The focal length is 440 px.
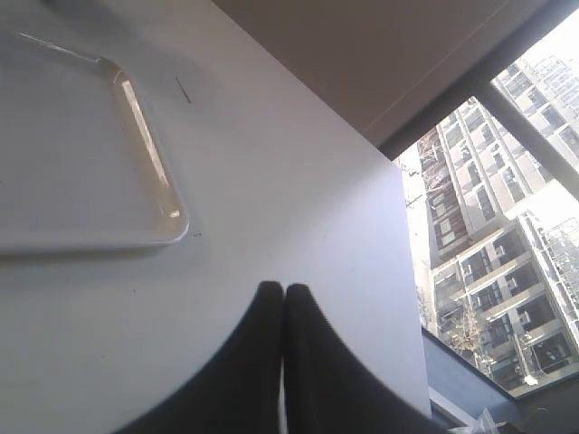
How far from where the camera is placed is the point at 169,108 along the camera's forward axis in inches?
17.03

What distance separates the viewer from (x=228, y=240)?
0.364 m

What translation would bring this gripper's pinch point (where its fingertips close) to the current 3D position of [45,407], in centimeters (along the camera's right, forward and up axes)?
(-11.3, 9.0, -6.6)

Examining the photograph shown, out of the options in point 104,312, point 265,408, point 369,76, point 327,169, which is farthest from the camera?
point 369,76

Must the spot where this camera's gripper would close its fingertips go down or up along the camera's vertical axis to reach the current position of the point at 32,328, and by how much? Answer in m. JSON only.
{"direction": "down", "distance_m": 0.035}

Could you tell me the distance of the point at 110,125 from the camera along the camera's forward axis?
0.363 metres

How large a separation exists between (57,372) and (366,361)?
0.794ft

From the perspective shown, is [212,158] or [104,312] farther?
[212,158]

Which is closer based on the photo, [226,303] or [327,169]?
[226,303]

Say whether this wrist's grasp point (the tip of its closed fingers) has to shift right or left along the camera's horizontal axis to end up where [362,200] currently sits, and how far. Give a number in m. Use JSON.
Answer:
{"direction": "right", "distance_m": 0.096}

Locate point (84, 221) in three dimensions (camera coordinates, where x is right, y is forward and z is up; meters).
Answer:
(-0.131, 0.288, -0.016)

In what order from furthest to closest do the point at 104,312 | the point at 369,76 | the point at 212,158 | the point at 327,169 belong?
the point at 369,76
the point at 327,169
the point at 212,158
the point at 104,312

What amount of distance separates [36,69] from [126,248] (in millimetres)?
171

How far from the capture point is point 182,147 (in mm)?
404

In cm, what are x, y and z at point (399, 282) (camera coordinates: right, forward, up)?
(12.4, 49.8, -9.5)

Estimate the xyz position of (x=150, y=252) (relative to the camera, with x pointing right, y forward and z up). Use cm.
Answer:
(-9.4, 30.6, -3.8)

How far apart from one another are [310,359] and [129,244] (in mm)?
243

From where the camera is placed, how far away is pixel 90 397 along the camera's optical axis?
0.225m

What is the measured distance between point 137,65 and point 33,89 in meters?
0.129

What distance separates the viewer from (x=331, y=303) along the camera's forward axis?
1.300 feet

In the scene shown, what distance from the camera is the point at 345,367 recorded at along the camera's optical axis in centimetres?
7.8

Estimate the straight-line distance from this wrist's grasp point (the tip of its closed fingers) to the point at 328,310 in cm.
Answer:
27.7

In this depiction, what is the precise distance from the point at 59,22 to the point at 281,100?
288 mm

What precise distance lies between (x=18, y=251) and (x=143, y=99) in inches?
8.14

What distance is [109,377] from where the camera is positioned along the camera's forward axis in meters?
0.236

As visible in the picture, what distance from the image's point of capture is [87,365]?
23.4 centimetres

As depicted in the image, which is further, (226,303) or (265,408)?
(226,303)
